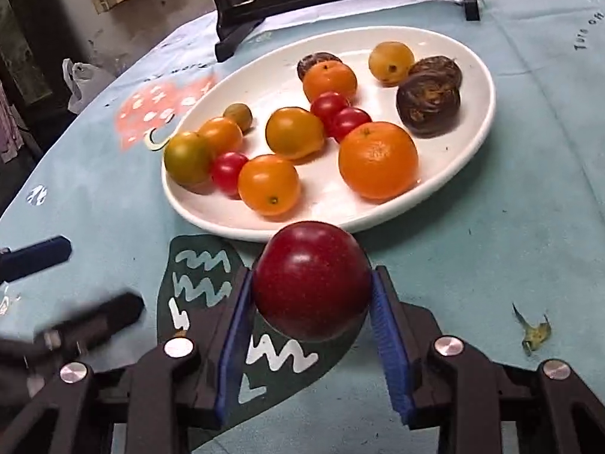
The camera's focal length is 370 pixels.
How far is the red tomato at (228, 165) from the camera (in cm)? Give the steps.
Real span ≈ 2.8 cm
Edge pixels: (221, 190), (232, 152)
Span in the image = √((232 − 221)² + (190 − 152)²) = 40 px
Depth = focal length × real span ÷ span in the image = 370 × 2.8 ÷ 40 = 25.9 cm
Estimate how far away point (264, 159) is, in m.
0.220
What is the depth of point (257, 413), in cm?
15.3
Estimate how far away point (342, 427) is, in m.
0.138
